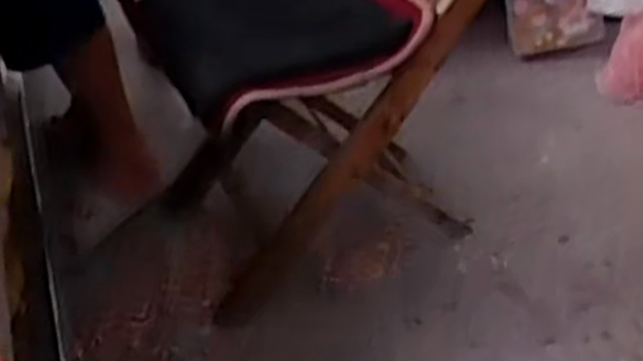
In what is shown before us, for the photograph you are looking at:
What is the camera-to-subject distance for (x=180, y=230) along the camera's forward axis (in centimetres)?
150.2

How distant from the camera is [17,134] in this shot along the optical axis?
58.50 inches

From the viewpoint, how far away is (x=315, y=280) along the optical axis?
1.33 meters

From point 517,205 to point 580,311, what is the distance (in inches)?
9.76

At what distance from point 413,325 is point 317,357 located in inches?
5.91

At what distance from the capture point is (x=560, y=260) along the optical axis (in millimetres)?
1391

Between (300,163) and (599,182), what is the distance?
0.50 meters

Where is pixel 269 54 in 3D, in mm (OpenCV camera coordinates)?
(-62, -153, 1155)

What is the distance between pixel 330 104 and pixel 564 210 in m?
0.42

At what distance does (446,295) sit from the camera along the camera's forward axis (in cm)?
132.3

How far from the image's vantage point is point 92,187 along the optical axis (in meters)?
1.44

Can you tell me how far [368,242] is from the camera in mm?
1344

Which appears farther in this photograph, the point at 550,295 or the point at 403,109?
the point at 550,295

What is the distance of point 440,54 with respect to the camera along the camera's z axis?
120.0cm

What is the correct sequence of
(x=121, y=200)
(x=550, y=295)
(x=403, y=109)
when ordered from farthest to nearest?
(x=121, y=200) → (x=550, y=295) → (x=403, y=109)

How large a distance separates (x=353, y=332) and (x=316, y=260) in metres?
0.12

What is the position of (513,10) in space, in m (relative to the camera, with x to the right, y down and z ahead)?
(0.360, -0.318, 1.752)

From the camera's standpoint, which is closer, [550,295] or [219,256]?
[550,295]

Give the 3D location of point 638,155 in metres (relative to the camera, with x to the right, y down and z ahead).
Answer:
(0.544, -0.042, 1.584)

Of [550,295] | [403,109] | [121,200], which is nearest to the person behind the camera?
[403,109]

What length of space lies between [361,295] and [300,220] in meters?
0.16

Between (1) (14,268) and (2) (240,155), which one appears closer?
(1) (14,268)

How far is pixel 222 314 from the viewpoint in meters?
1.26
